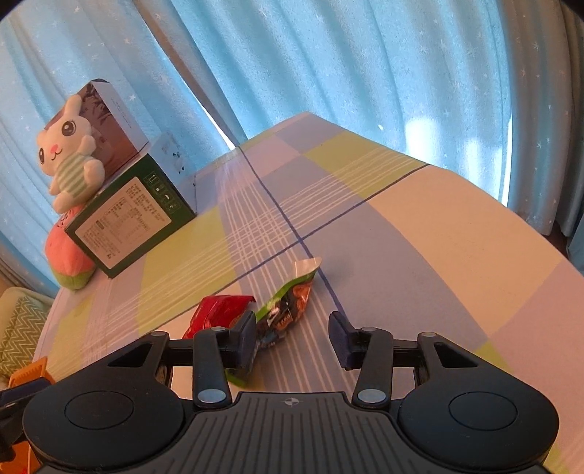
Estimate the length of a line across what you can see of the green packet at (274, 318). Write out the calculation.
True size ≈ 2.6 cm
Edge pixels: (260, 308), (288, 329)
Size in pixels = sqrt((288 - 260)^2 + (329 - 308)^2) = 35 px
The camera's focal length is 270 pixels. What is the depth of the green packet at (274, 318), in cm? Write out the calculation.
Depth = focal length * true size / size in pixels = 270 * 2.6 / 35 = 20.1 cm
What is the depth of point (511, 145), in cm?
64.2
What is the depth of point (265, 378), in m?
0.19
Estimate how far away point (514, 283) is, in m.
0.15
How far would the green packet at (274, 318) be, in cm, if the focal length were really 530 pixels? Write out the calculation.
Depth = focal length * true size / size in pixels = 530 * 2.6 / 35 = 39.4 cm
